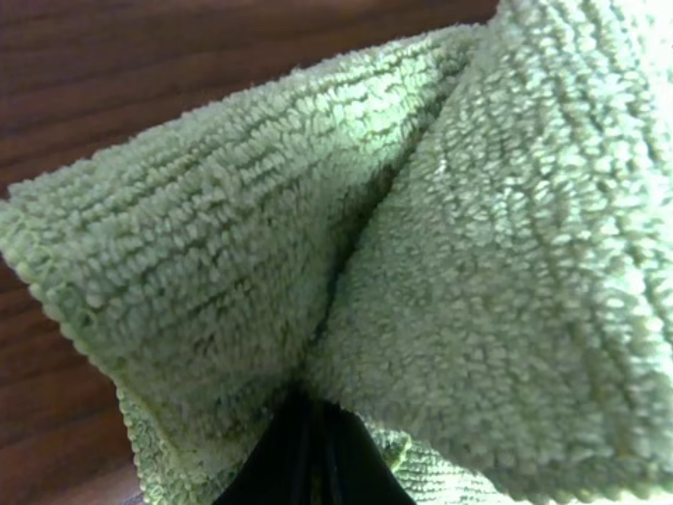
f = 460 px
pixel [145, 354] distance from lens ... 0.068 m
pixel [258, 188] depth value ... 0.076 m
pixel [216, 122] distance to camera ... 0.076 m
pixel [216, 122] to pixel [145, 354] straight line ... 0.039 m
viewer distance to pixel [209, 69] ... 0.103 m
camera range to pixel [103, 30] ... 0.094 m
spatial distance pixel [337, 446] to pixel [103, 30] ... 0.095 m
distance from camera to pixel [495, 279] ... 0.068 m
